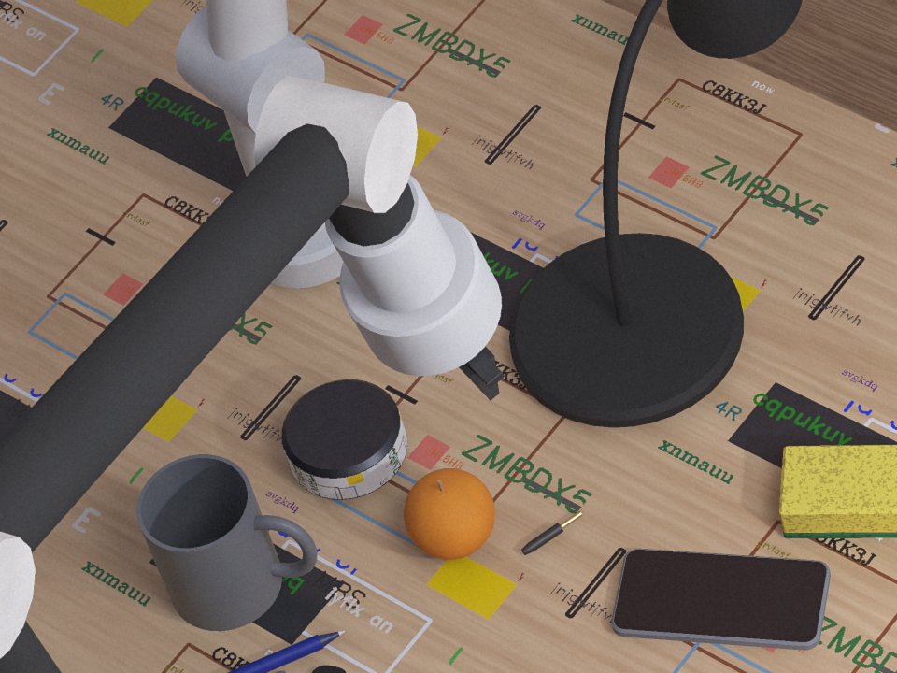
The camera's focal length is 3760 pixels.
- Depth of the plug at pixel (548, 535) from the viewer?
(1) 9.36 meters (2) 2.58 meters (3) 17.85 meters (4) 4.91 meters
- 2
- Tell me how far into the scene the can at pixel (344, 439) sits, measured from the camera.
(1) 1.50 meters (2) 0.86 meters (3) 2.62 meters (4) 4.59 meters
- 3
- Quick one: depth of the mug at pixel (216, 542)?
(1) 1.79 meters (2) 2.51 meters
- 2
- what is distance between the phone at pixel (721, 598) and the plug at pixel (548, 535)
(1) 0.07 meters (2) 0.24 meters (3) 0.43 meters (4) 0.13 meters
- 4
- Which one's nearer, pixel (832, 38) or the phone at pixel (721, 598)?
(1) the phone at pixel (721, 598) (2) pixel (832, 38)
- 1
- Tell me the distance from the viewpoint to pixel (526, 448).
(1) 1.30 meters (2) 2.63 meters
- 2
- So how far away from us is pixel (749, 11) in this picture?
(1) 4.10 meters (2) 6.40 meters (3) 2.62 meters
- 3
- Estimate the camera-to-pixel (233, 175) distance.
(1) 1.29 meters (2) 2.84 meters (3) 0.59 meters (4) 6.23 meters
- 2
